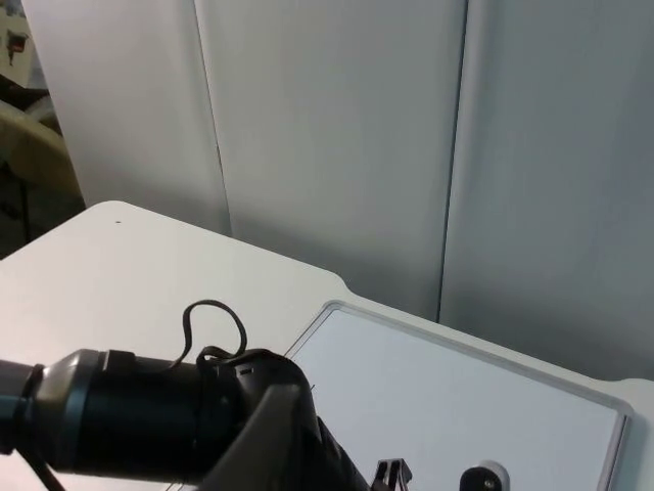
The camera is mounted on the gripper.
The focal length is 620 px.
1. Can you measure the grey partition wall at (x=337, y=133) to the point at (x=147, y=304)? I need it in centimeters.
36.0 centimetres
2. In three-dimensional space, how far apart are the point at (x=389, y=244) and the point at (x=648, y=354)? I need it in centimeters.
36.0 centimetres
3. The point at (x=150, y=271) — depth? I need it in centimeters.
95.0 centimetres
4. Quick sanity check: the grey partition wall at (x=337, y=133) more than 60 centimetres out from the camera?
Yes
